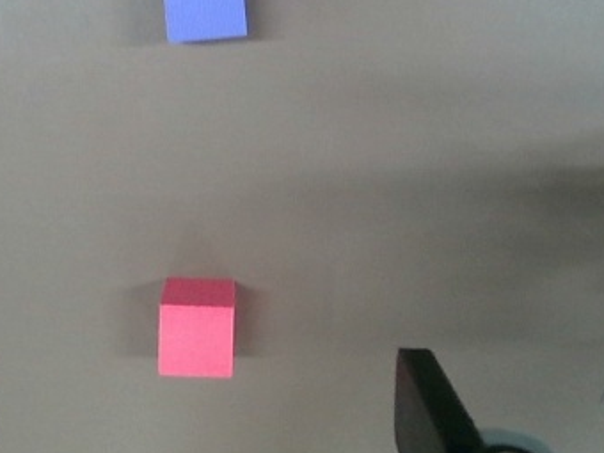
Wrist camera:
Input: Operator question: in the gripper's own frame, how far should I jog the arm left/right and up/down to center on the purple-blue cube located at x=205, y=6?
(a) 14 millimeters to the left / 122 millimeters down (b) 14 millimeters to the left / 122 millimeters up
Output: (b) 14 millimeters to the left / 122 millimeters up
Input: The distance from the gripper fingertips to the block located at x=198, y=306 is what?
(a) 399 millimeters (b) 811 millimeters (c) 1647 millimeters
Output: (a) 399 millimeters
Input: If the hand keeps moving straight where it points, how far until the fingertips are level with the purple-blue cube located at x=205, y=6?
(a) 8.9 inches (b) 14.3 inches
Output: (b) 14.3 inches
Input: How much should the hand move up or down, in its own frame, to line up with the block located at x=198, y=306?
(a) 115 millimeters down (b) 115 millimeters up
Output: (a) 115 millimeters down
